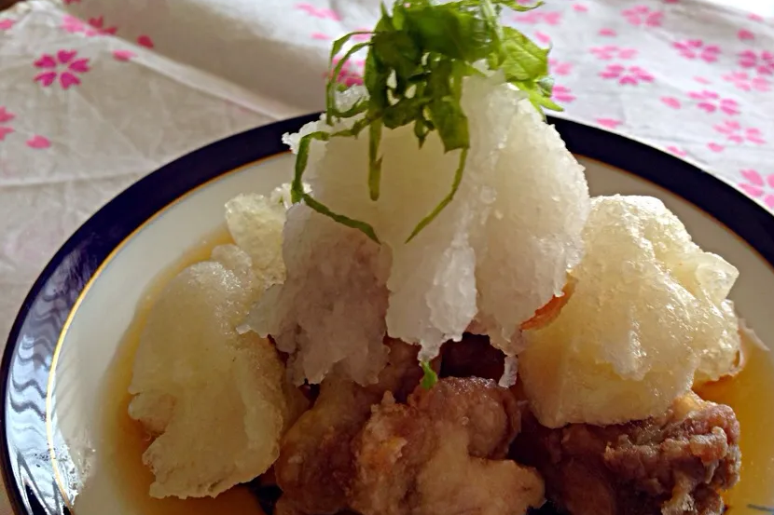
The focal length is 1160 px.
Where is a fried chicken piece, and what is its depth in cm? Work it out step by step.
Position in the image: (642, 474)
Opposite edges: (514, 455), (736, 481)
Span in the image = √((736 − 514)² + (481 − 455)²) = 224 px
Physical span ≈ 5.5 cm
Depth = focal length × physical span / span in the image = 1160 × 5.5 / 224 = 28.5 cm
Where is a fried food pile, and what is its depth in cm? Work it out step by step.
Position in the image: (448, 320)
Opposite edges: (186, 269), (732, 372)
Span in the image = √((732 − 186)² + (372 − 269)²) = 556 px
Physical span ≈ 13.7 cm
Depth = focal length × physical span / span in the image = 1160 × 13.7 / 556 = 28.6 cm
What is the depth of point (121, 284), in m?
0.34
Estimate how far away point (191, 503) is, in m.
0.30
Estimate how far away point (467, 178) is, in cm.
26.6
